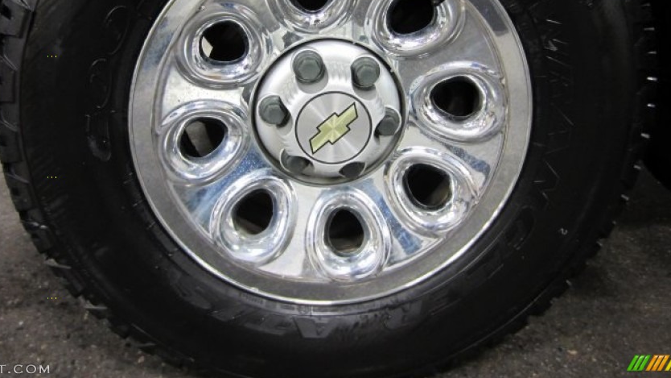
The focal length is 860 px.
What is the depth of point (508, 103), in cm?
98.2
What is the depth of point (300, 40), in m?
0.965
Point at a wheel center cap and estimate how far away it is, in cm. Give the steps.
Position in the image: (328, 111)
Edges: (256, 126), (399, 94)
Span in pixels = √((399 - 256)² + (126 - 94)²) = 147 px
Physical span ≈ 16.7 cm
Distance from the camera = focal length · physical span / span in pixels = 860 · 16.7 / 147 = 97.7 cm
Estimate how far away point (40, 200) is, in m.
0.955
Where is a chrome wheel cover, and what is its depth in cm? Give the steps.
Position in the image: (379, 127)
Edges: (135, 167), (524, 58)
Span in pixels = √((524 - 135)² + (167 - 58)²) = 404 px
Physical span ≈ 46.5 cm
Distance from the camera = focal length · physical span / span in pixels = 860 · 46.5 / 404 = 99.0 cm
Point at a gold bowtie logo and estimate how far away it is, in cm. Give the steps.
Position in the image: (333, 128)
Edges: (310, 148), (355, 110)
Span in pixels = √((355 - 310)² + (148 - 110)²) = 59 px
Physical span ≈ 6.7 cm
Distance from the camera = focal length · physical span / span in pixels = 860 · 6.7 / 59 = 97.7 cm
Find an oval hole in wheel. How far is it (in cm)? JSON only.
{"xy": [414, 10], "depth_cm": 103.8}
